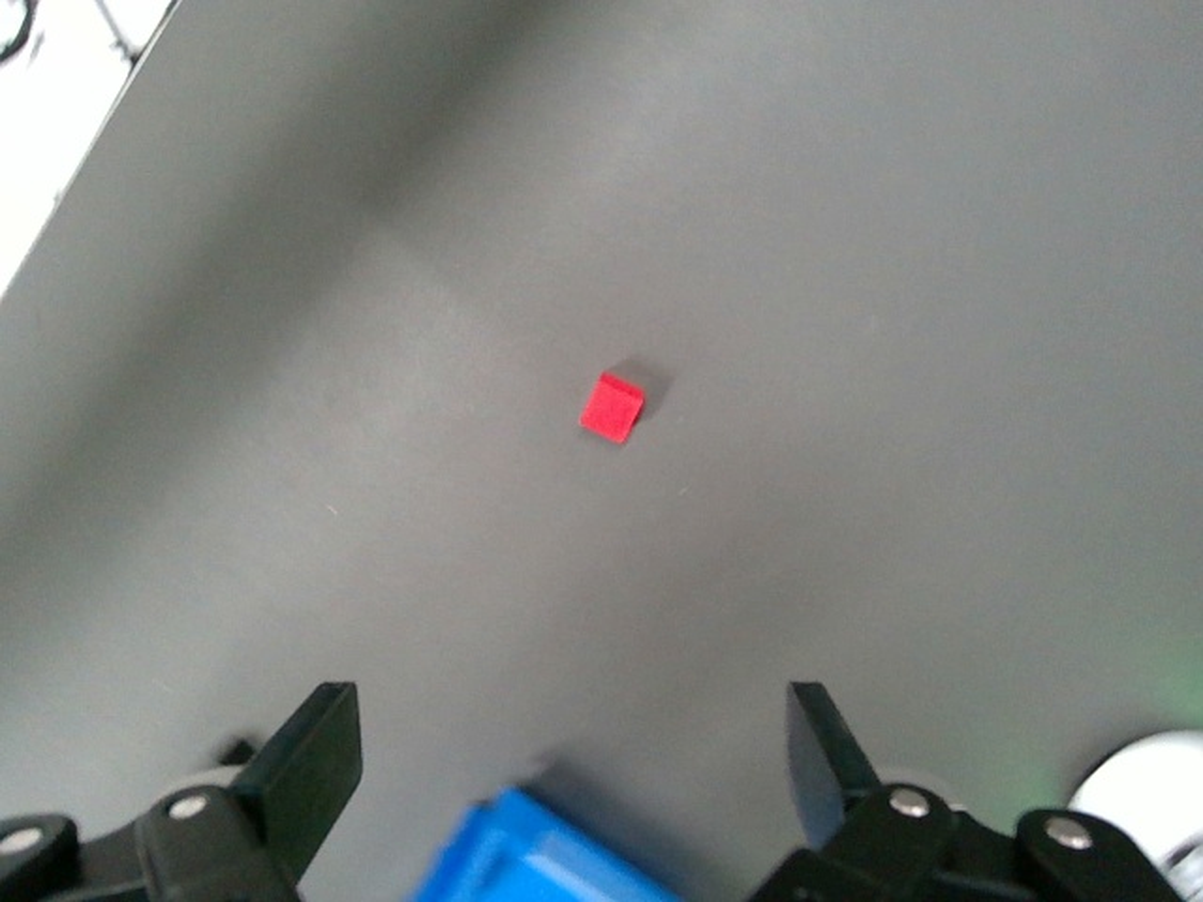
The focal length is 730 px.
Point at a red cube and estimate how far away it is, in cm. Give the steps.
Location: (615, 403)
Endpoints: (600, 435), (625, 382)
Apparent size = sqrt((625 - 600)^2 + (435 - 382)^2) = 59 px
Physical size ≈ 4.5 cm
Depth = focal length * physical size / apparent size = 730 * 4.5 / 59 = 55.7 cm
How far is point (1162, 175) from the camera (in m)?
0.487
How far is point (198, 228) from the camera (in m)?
0.546
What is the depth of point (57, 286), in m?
0.564
